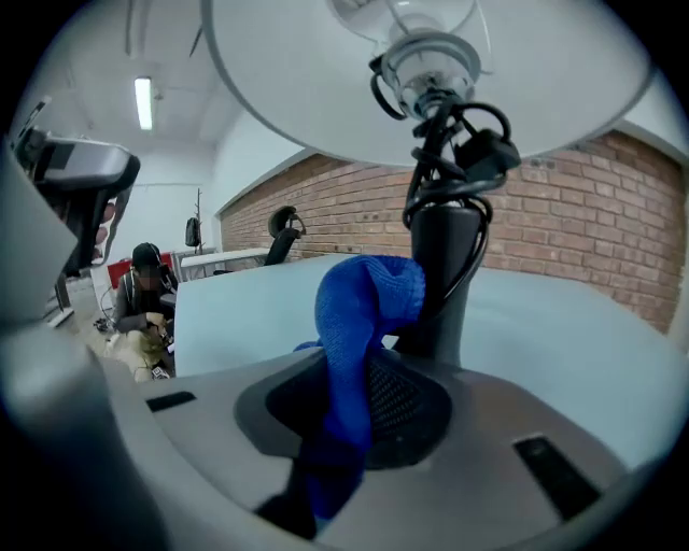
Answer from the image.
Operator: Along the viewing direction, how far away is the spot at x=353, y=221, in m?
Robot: 0.929 m.
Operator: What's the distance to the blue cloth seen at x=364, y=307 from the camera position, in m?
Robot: 0.097 m.
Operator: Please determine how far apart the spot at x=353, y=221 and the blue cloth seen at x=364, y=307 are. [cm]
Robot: 88.8 cm.
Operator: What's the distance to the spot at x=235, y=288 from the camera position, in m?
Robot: 0.421 m.
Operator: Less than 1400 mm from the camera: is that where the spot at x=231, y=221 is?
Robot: No.
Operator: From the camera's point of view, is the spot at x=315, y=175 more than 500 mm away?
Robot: Yes.
